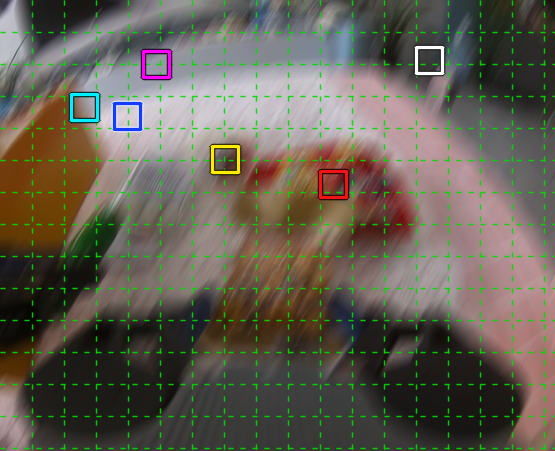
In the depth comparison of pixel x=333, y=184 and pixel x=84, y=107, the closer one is pixel x=333, y=184.
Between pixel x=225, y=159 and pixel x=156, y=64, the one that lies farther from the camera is pixel x=156, y=64.
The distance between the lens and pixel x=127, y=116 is three hundred sixty-one millimetres.
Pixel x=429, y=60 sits one thousand five hundred thirty-three millimetres from the camera.
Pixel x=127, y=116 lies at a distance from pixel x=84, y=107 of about one thousand five hundred sixty millimetres.
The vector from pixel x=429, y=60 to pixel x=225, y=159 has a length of two thousand three hundred fifty-nine millimetres.
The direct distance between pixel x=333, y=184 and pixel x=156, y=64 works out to one thousand six hundred twenty-six millimetres.
